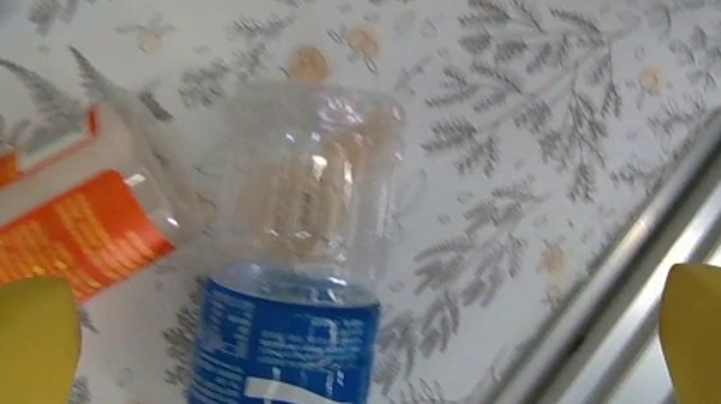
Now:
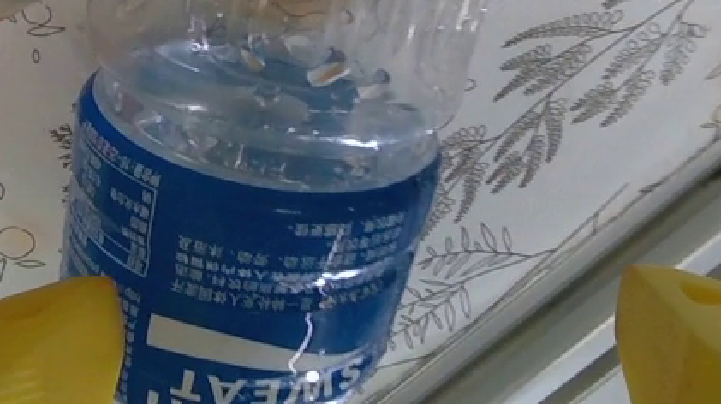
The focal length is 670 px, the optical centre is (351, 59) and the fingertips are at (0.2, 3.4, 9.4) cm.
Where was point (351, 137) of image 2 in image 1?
[334, 278]
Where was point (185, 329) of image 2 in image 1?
[265, 383]
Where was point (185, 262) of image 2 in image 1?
[264, 345]
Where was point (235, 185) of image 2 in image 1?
[286, 304]
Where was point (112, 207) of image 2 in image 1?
[229, 325]
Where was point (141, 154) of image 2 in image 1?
[243, 296]
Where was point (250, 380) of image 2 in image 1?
out of view
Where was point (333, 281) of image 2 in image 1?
[333, 354]
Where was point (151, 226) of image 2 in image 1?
[249, 329]
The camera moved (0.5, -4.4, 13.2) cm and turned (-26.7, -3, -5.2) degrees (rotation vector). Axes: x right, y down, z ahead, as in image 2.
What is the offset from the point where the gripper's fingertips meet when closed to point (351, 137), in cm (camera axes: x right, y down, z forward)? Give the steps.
Same point in image 1: (334, 278)
Lens distortion: small
Corrected for the turn = (334, 278) rotated by (26.7, 3, 5.2) degrees = (365, -43)
Disparity in y = -43 − 137 = -180 px
Pixels from centre = -43 − 59 = -102 px
Depth = (focal length × move down − pixels from centre × move ahead) ÷ disparity = (670 × (-4.4) − (-102) × 13.2) ÷ (-180) = (-2948 − (-1346.4)) ÷ (-180) = -1601.6 ÷ (-180) = 8.9 cm
Right of the camera = (x − centre x) × depth ÷ focal length = (351 − 351) × 8.9 ÷ 670 = 0.0 cm
Down from the camera = (y − centre y) × depth ÷ focal length = (137 − 59) × 8.9 ÷ 670 = 1.0 cm
From the fingertips = (right, down, depth) − fingertips = (0.0, 1.0, 8.9) − (0.2, 3.4, 9.4) = (-0.2, -2.4, -0.5) cm
Between the fingers? no
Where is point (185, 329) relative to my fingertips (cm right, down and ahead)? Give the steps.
Same point in image 1: (265, 383)
Lens distortion: small
Corrected for the turn = (265, 383) rotated by (26.7, 3, 5.2) degrees = (295, 42)
Disparity in y = 42 − 329 = -287 px
Pixels from centre = 42 − 59 = -17 px
Depth = (focal length × move down − pixels from centre × move ahead) ÷ disparity = (670 × (-4.4) − (-17) × 13.2) ÷ (-287) = (-2948 − (-224.4)) ÷ (-287) = -2723.6 ÷ (-287) = 9.5 cm
Right of the camera = (x − centre x) × depth ÷ focal length = (185 − 351) × 9.5 ÷ 670 = -2.4 cm
Down from the camera = (y − centre y) × depth ÷ focal length = (329 − 59) × 9.5 ÷ 670 = 3.8 cm
From the fingertips = (right, down, depth) − fingertips = (-2.4, 3.8, 9.5) − (0.2, 3.4, 9.4) = (-2.6, 0.4, 0.1) cm
Between the fingers? maybe
